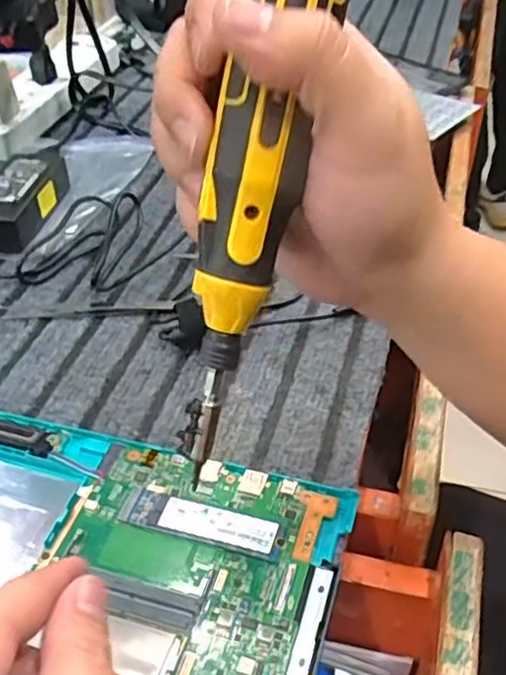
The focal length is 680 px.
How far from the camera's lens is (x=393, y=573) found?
0.350 metres

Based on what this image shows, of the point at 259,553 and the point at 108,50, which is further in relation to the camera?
the point at 108,50

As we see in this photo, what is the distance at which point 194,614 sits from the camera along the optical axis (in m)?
0.301

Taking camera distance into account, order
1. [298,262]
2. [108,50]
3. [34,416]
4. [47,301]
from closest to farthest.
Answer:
[298,262] → [34,416] → [47,301] → [108,50]

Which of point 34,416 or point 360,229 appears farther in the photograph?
point 34,416

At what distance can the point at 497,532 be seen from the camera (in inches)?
21.59

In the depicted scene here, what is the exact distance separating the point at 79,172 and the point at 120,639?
18.16 inches

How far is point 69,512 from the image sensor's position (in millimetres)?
343

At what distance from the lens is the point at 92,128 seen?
2.410ft

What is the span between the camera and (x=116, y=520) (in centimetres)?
34.2

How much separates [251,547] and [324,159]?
187 millimetres

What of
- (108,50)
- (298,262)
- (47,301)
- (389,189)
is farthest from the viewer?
(108,50)

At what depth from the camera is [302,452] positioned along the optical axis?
0.384m

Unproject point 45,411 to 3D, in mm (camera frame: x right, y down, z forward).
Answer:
(-126, 46, 414)

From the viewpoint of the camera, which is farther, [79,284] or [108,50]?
[108,50]

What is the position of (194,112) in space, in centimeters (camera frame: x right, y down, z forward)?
(-2.0, -7.9, 24.9)

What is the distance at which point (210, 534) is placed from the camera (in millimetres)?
332

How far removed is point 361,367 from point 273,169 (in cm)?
22.1

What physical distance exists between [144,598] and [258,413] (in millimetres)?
137

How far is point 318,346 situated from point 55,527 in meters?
0.203

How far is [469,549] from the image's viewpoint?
1.105 ft

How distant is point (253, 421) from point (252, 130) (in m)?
0.206

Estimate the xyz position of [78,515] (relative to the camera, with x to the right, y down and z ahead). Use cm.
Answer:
(-8.8, 9.1, 34.0)
